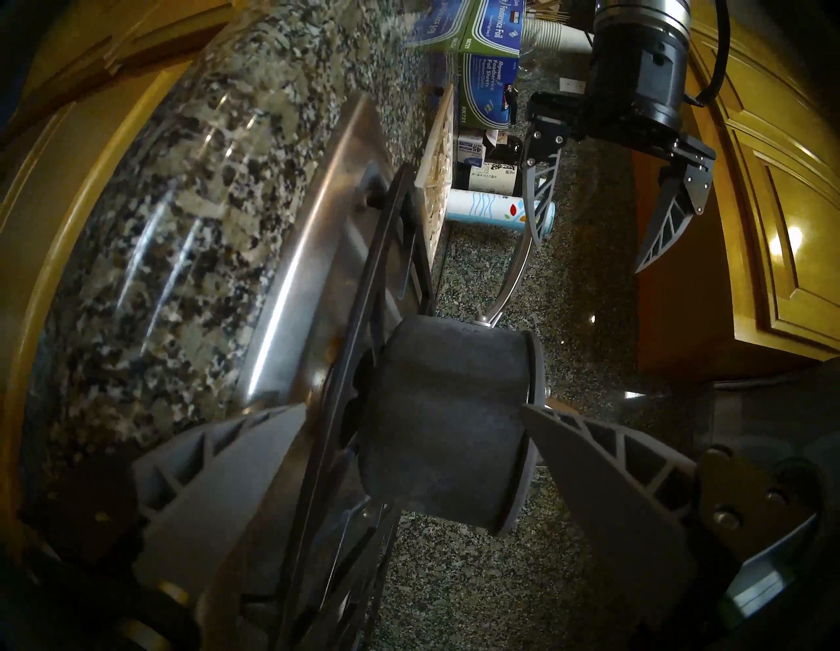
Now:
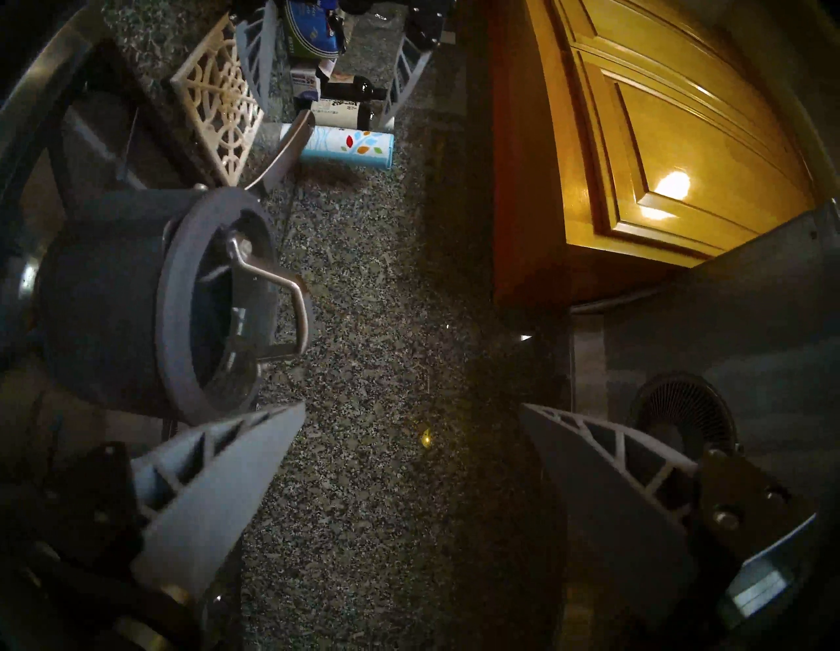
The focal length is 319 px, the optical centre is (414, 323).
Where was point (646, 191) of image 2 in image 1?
[797, 286]
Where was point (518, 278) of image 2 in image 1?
[674, 355]
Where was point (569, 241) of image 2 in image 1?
[736, 336]
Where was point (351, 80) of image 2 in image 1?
[504, 141]
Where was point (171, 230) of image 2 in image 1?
[530, 400]
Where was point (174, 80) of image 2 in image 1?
[418, 186]
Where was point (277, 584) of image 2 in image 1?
[403, 614]
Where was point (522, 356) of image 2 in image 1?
[661, 425]
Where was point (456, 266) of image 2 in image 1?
[603, 330]
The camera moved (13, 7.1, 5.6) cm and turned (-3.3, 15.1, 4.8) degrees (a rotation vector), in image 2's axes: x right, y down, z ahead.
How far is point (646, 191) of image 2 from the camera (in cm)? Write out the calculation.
Match in image 1: (797, 286)
Lens distortion: too large to triangulate
Depth by eye ≈ 43.0 cm
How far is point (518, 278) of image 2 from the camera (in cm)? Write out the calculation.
Match in image 1: (674, 355)
Lens distortion: too large to triangulate
Depth by eye ≈ 55.8 cm
